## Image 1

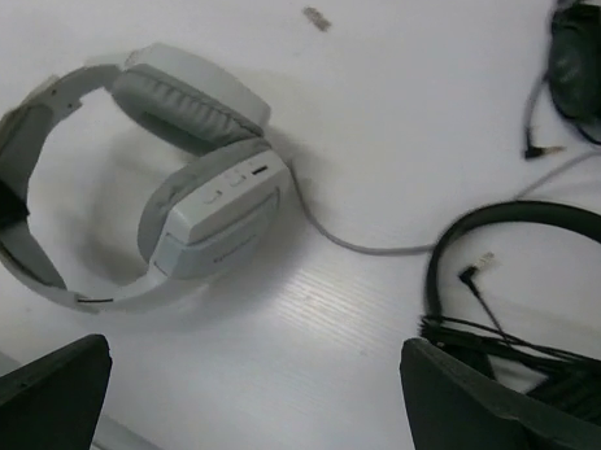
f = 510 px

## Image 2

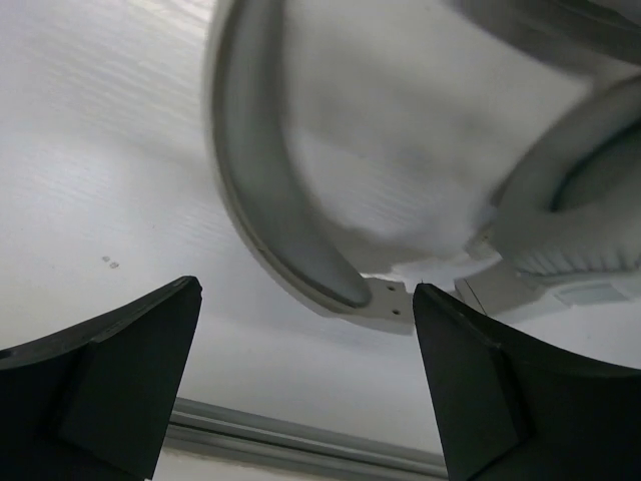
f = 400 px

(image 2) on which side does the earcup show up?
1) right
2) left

1

